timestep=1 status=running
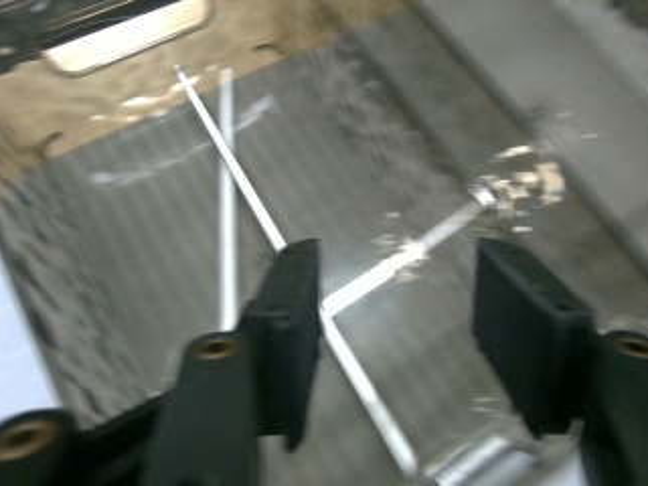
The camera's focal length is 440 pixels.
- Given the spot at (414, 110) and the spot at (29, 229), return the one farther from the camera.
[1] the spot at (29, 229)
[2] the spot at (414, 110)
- 2
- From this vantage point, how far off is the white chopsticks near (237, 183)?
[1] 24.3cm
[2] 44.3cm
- 1
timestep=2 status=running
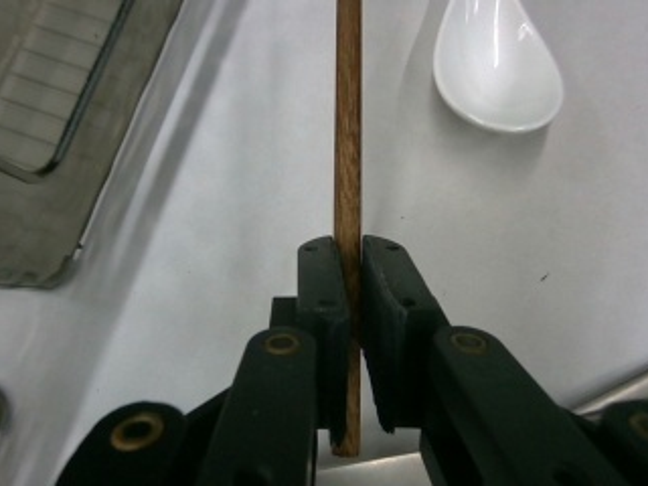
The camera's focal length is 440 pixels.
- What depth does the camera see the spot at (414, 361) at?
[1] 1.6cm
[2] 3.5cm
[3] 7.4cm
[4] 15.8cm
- 3
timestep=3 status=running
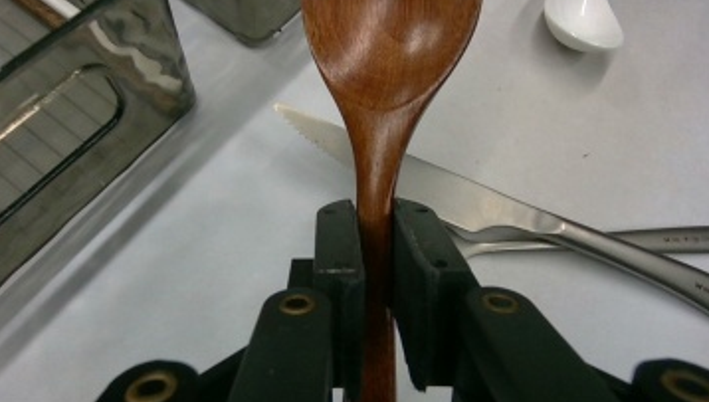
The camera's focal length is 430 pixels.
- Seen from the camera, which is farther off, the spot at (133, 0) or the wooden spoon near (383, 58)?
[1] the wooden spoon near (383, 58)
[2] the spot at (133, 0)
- 2
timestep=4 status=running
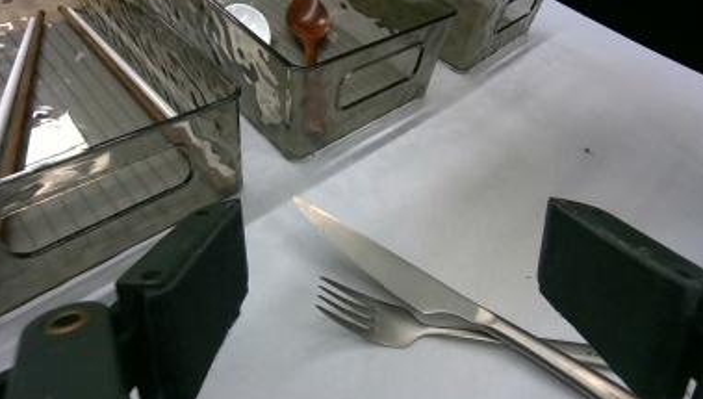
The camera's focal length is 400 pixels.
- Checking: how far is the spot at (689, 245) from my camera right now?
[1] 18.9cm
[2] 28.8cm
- 2
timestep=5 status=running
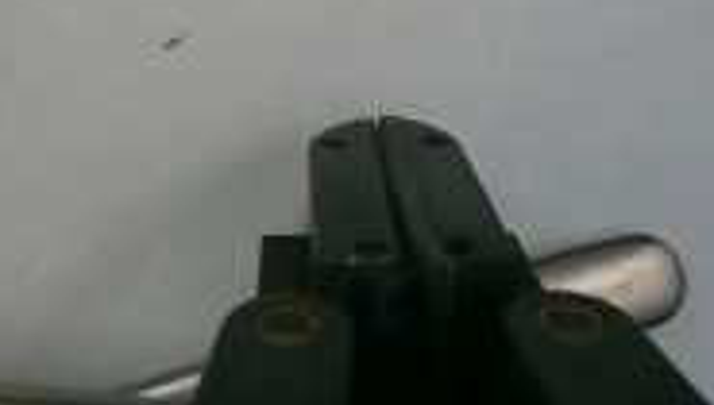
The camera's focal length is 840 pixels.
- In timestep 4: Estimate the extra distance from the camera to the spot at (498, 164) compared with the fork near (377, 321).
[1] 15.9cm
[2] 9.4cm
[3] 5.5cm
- 2
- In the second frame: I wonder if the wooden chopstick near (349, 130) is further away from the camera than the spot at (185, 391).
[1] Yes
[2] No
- 2
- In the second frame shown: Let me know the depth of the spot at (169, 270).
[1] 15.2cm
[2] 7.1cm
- 1
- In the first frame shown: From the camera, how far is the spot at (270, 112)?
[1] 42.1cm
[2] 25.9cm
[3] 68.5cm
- 2
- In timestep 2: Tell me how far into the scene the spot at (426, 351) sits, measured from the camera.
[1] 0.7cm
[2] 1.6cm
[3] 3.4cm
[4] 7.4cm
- 4
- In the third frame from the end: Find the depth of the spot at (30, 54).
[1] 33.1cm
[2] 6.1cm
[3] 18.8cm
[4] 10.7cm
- 4
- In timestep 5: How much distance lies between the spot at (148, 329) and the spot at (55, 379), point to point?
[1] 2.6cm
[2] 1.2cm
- 2
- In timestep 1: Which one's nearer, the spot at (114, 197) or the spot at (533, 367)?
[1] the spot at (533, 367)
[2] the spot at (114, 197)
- 1
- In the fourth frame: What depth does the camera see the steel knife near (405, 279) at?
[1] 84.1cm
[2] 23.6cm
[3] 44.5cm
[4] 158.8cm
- 2
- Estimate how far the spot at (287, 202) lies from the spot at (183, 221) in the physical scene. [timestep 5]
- 1.4cm
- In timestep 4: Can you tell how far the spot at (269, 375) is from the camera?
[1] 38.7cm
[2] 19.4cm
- 2
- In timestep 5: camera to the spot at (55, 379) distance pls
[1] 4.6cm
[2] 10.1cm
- 2
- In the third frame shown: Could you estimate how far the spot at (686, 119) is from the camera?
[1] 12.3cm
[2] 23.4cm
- 2
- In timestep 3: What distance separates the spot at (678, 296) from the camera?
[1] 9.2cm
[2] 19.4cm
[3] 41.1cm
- 2
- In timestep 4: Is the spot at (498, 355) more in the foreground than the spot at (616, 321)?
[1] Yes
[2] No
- 2
